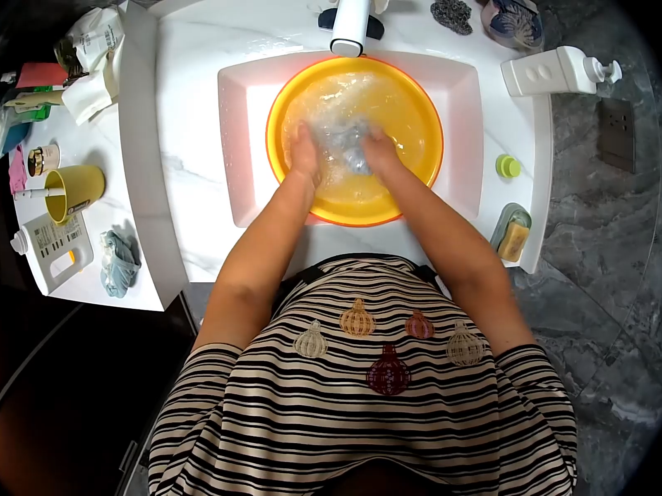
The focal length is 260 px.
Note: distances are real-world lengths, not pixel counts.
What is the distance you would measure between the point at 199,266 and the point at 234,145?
270 mm

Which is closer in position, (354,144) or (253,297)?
(253,297)

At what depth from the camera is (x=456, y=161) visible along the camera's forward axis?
1.632 ft

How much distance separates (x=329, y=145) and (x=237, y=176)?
0.634ft

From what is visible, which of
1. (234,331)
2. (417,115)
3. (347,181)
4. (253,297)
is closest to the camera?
(234,331)

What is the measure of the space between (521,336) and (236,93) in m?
0.609

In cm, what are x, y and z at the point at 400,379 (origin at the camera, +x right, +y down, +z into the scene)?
(6.0, 11.0, 18.9)

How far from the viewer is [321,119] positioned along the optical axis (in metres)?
0.448

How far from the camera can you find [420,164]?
0.464 metres

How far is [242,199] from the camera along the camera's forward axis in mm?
493

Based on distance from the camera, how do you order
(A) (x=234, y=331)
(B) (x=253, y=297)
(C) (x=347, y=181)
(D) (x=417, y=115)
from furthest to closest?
(C) (x=347, y=181), (D) (x=417, y=115), (B) (x=253, y=297), (A) (x=234, y=331)

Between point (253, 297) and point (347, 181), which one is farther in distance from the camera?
point (347, 181)

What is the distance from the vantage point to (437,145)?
16.89 inches

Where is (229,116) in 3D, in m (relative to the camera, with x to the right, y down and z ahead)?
(-0.194, -0.259, 0.421)

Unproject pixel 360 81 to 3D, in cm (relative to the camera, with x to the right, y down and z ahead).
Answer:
(6.3, -32.1, 41.2)

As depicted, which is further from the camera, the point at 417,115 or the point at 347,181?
the point at 347,181

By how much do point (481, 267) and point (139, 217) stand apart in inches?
21.25

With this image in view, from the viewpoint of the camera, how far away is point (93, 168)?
0.942ft

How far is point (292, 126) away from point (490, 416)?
515mm

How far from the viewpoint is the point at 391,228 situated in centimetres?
48.4

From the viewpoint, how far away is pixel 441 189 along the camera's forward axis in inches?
22.54

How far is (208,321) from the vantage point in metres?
0.266

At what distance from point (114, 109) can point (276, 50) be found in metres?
0.310
